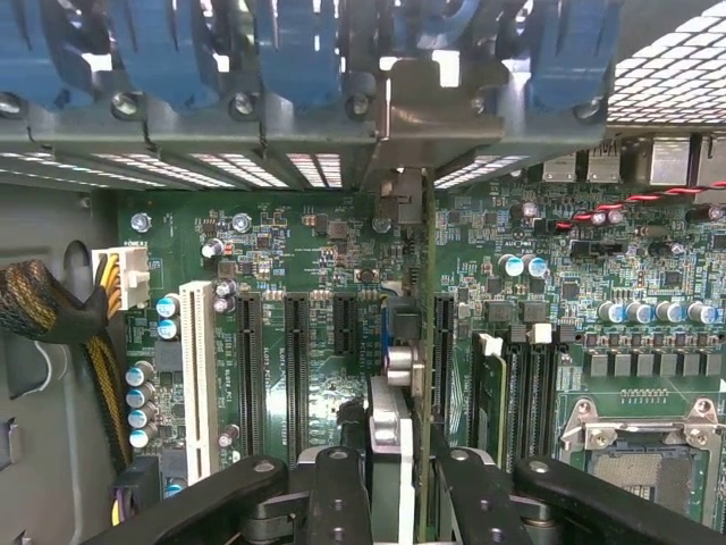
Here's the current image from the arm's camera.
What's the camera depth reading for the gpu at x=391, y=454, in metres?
0.116 meters
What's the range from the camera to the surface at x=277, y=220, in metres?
0.187 meters
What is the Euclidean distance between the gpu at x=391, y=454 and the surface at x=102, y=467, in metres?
0.140 meters
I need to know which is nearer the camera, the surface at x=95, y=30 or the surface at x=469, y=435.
The surface at x=95, y=30
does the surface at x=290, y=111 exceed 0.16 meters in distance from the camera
No
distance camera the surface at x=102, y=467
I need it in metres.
0.186 meters
